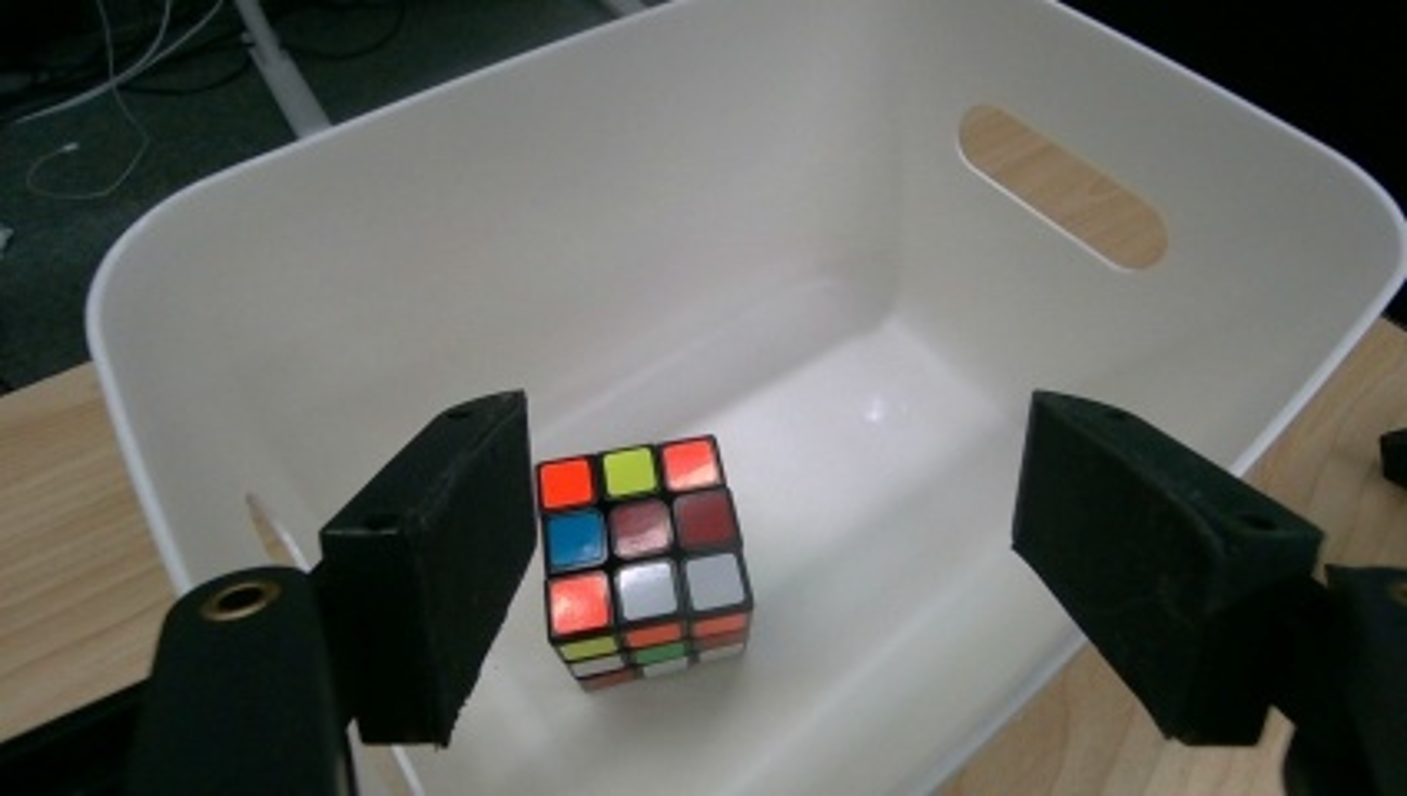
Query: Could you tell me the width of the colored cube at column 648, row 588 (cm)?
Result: Probably around 5.4 centimetres.
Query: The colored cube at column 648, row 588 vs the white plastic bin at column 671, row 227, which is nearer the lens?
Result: The colored cube, I think.
